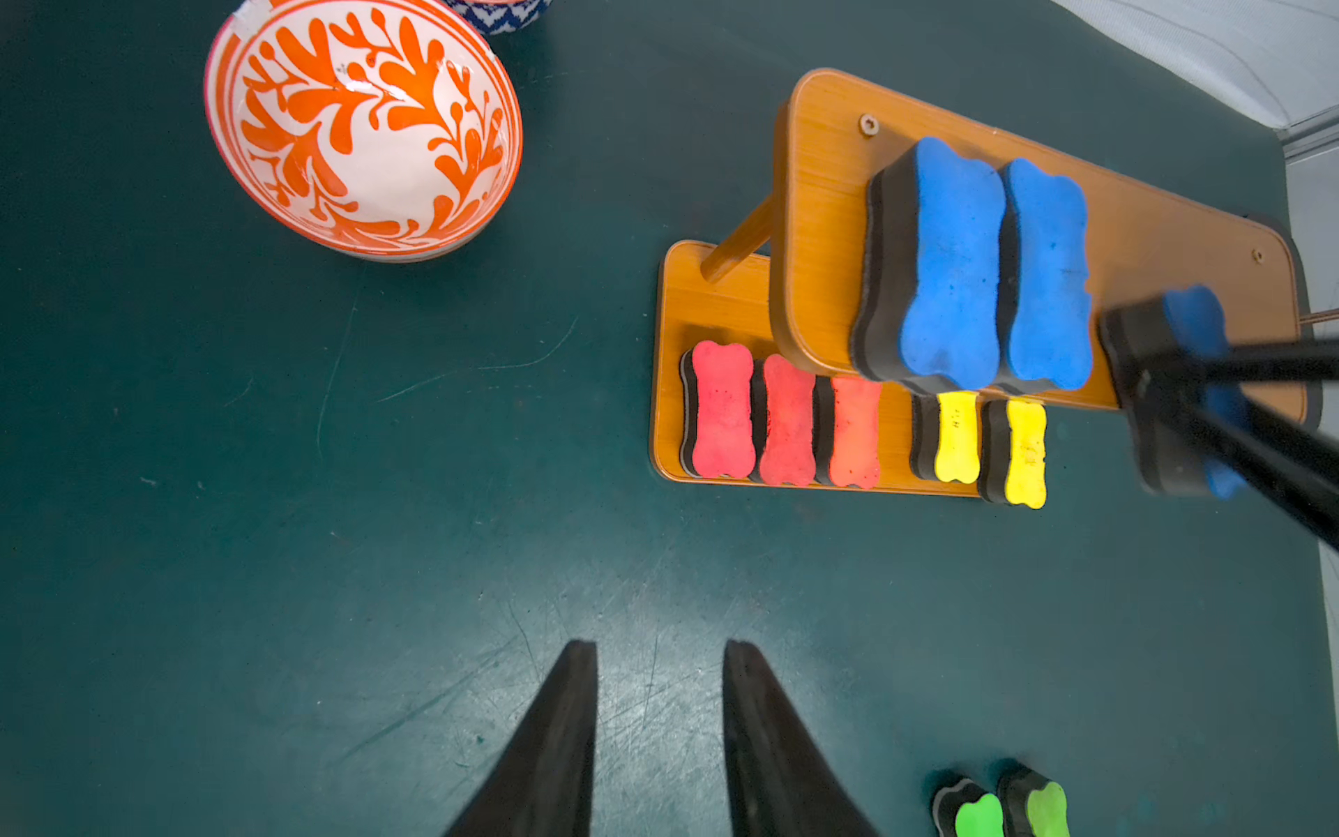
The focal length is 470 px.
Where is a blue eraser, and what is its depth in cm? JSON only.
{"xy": [1043, 236], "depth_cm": 15.2}
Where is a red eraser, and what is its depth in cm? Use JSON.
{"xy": [713, 367], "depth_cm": 26.0}
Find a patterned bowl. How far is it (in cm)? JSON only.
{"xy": [360, 97], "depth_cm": 22.1}
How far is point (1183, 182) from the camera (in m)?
0.47
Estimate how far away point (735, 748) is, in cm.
8.5
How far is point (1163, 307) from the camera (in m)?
0.17
